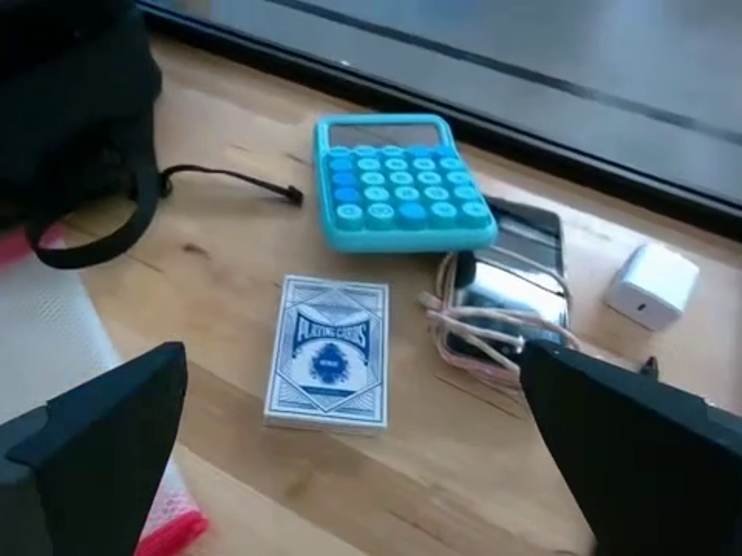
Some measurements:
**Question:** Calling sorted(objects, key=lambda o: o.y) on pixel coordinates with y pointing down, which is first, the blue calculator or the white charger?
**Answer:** The blue calculator.

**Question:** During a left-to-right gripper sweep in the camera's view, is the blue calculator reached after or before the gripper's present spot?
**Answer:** After.

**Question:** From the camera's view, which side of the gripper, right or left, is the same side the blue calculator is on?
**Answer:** Right.

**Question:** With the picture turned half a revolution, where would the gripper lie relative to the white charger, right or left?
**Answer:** Right.

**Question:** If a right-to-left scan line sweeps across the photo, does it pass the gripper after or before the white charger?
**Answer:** After.

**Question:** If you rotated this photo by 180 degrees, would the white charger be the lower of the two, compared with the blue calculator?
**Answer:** No.

